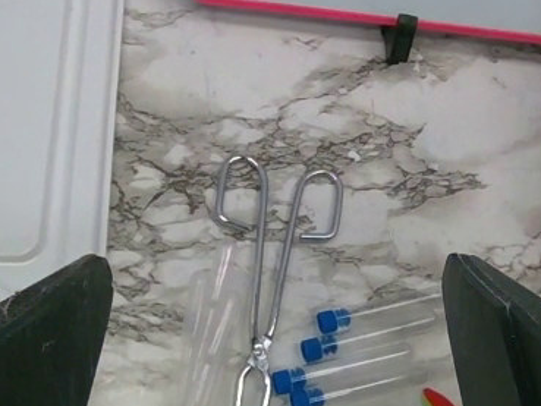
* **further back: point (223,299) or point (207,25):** Point (207,25).
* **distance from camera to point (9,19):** 39.1 cm.
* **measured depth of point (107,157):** 37.4 cm.
